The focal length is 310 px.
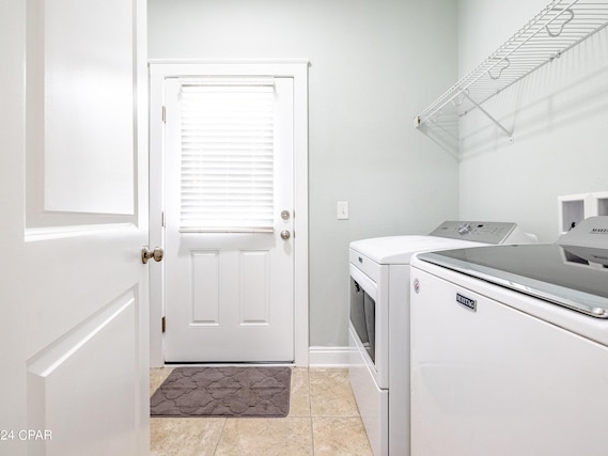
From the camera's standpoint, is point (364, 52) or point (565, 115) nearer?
point (565, 115)

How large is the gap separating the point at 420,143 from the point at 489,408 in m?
1.80

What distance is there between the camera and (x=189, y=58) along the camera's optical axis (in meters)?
2.10

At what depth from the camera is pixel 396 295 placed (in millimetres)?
1172

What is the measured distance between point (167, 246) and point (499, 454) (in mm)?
2055

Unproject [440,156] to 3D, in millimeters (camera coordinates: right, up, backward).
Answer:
(934, 488, -2062)

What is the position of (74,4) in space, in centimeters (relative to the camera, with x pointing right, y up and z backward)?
(-43, 42, -60)

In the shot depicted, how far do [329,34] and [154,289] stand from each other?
208cm

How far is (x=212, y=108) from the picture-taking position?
6.95ft

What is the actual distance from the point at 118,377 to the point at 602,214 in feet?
4.97

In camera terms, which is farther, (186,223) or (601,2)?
(186,223)

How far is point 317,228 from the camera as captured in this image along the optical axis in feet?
6.91

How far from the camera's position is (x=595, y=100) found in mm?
1009

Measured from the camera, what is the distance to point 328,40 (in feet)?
6.83

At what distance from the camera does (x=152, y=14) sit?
210cm

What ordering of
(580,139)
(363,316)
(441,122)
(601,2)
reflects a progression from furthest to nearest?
(441,122)
(363,316)
(580,139)
(601,2)

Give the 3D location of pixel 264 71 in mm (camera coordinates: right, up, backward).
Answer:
(-262, 1056, -2088)

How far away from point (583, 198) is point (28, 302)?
58.9 inches

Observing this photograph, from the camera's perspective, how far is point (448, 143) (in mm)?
2063

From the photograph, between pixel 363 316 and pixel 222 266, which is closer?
pixel 363 316

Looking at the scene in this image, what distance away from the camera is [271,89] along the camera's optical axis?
6.90 ft

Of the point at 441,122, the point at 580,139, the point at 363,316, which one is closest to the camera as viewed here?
the point at 580,139

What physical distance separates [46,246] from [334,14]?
2.23m
